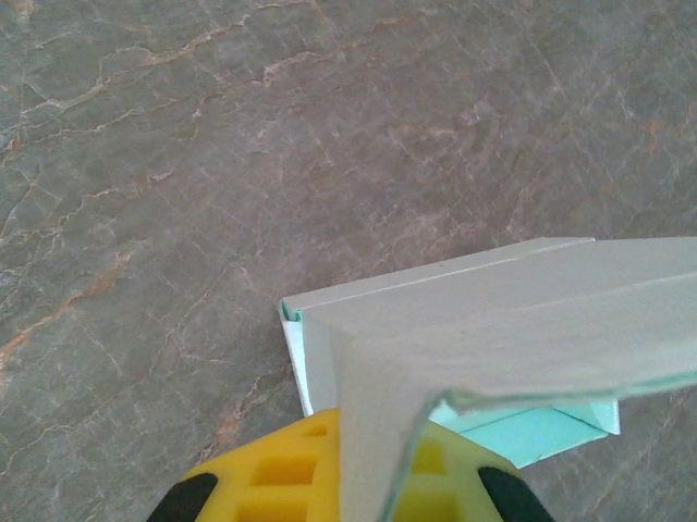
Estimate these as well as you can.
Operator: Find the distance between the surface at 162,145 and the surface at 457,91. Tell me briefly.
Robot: I'd say 19 centimeters.
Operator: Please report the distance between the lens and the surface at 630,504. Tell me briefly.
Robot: 26 centimeters or so.
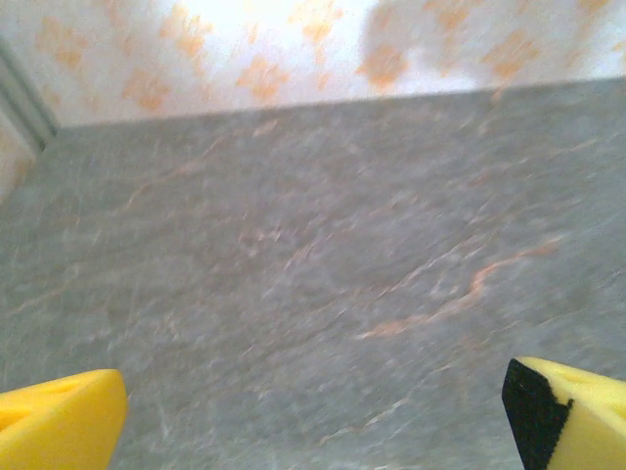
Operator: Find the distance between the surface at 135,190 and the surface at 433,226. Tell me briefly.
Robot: I'd say 29 centimeters.
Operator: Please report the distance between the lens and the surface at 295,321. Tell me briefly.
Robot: 27 centimeters or so.
